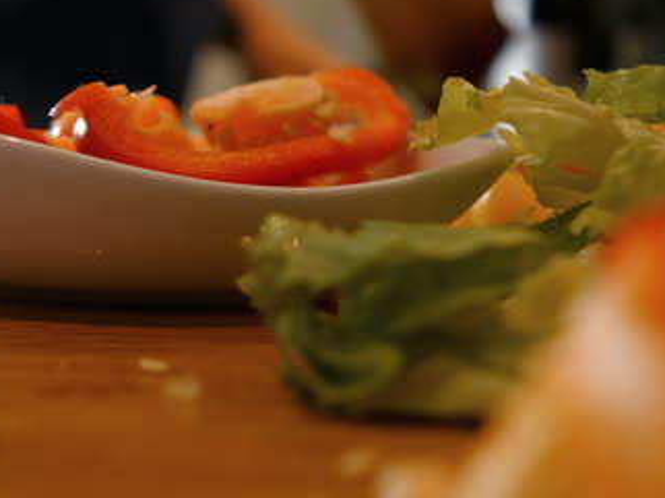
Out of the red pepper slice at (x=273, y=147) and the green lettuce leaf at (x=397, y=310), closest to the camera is the green lettuce leaf.
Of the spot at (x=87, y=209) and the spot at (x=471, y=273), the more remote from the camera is the spot at (x=87, y=209).
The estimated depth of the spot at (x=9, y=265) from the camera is 35.9 cm.
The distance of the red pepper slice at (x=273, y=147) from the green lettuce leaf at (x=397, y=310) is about 9.6 cm.
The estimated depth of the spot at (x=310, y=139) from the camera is 37.3 cm.
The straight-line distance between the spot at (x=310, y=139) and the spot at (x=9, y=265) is 7.9 cm.
